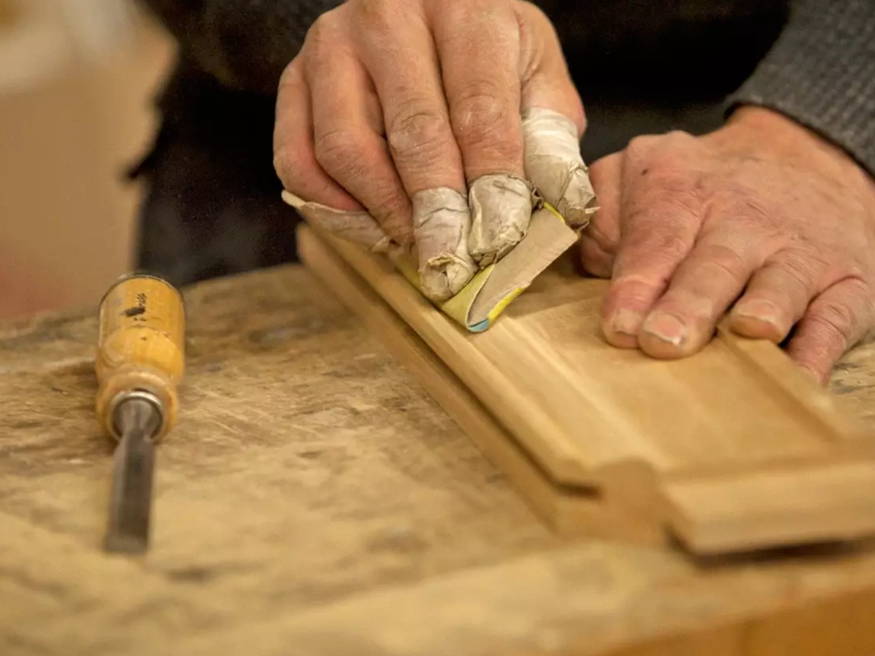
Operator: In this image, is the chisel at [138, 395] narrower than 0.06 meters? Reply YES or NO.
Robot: YES
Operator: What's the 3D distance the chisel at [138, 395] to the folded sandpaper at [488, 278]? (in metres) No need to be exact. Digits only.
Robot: 0.16
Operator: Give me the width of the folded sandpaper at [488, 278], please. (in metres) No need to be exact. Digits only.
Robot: 0.06
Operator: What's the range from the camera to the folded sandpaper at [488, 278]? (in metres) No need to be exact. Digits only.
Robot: 0.77
